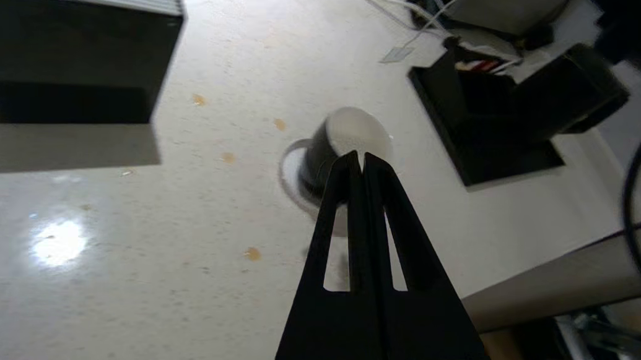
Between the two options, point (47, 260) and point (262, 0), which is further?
point (262, 0)

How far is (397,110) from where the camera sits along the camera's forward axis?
0.670 meters

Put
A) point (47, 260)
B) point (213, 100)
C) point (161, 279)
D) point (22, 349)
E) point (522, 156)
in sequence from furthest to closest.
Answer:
point (522, 156) → point (213, 100) → point (161, 279) → point (47, 260) → point (22, 349)

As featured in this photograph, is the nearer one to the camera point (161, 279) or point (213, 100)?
point (161, 279)

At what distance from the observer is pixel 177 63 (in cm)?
49.4

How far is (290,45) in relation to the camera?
0.613 m

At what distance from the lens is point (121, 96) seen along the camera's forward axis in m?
0.386

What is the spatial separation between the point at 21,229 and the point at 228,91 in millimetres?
271

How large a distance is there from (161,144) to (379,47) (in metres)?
0.451

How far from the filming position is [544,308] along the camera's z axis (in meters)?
1.116

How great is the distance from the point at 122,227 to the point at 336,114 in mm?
246

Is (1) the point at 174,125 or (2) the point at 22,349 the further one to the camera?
(1) the point at 174,125

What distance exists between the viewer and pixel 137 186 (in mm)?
403

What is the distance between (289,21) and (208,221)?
14.65 inches

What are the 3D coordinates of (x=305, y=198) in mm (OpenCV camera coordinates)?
(-18, 23, 497)

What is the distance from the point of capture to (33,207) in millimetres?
349

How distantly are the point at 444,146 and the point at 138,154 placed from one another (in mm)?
484

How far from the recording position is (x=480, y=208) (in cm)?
66.3

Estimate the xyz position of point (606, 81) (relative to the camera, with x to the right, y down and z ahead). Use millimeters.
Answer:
(482, -167, 670)

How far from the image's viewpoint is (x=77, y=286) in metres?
0.339

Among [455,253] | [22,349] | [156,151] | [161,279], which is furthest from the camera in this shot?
[455,253]

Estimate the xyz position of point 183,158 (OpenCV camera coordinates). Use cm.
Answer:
(-15.0, -2.3, 44.1)

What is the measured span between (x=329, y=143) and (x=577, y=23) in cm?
87.3
